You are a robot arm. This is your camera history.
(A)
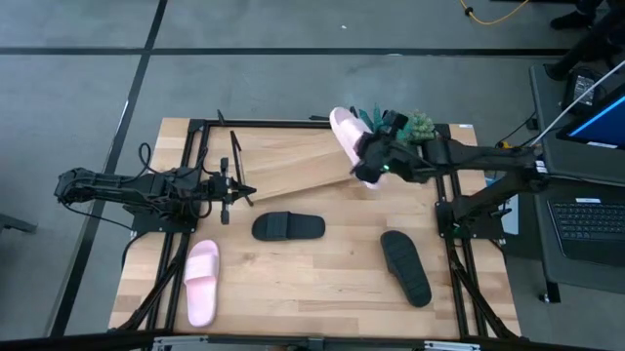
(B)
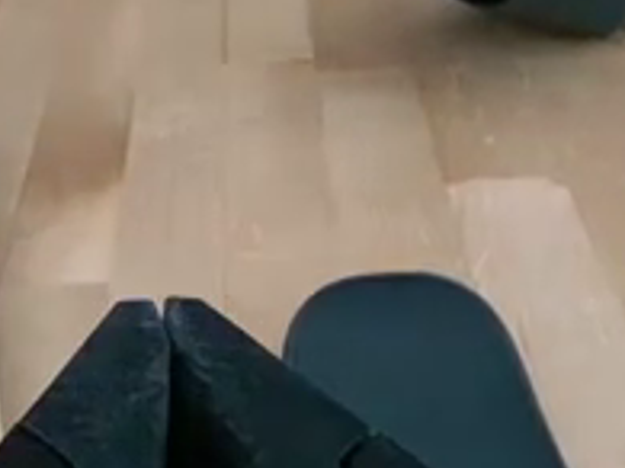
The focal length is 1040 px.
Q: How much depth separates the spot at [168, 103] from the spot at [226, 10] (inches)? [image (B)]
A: 3.2 inches
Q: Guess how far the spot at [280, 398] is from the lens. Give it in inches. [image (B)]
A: 3.2 inches
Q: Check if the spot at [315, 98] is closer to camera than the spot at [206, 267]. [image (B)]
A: no
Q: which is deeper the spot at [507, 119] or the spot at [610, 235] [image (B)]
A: the spot at [507, 119]
